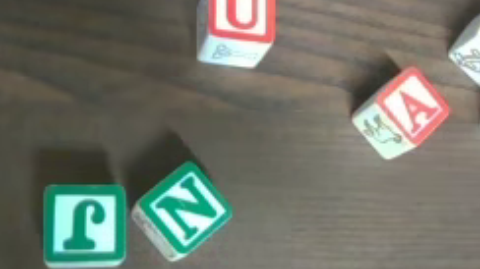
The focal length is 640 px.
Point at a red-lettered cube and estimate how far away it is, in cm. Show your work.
Pixel: (237, 14)
Edge pixels: (197, 21), (274, 21)
Size in the image = 274 - 197 = 77 px
Real size ≈ 3.4 cm
Distance from the camera = focal length × real size / size in the image = 640 × 3.4 / 77 = 28.3 cm
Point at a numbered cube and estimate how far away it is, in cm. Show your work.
Pixel: (83, 220)
Edge pixels: (84, 187), (84, 268)
Size in the image = 268 - 187 = 81 px
Real size ≈ 3.1 cm
Distance from the camera = focal length × real size / size in the image = 640 × 3.1 / 81 = 24.5 cm
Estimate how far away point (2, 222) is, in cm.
26.6
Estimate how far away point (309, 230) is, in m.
0.310
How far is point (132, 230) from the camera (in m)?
0.282
